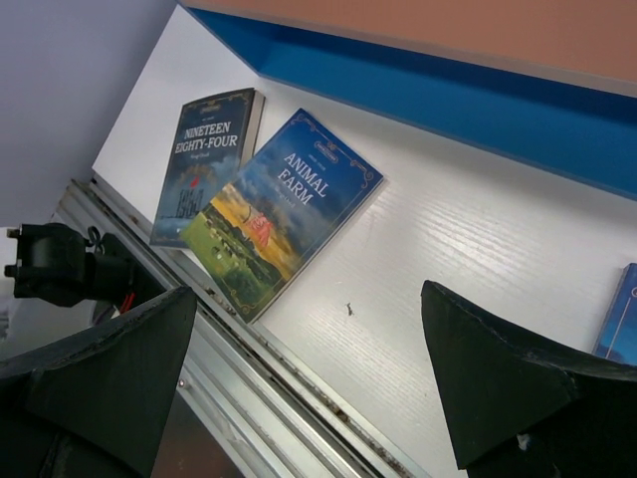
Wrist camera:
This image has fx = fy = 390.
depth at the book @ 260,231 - 43.0 centimetres.
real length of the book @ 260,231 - 20.5 centimetres.
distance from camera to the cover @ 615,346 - 24.8 centimetres.
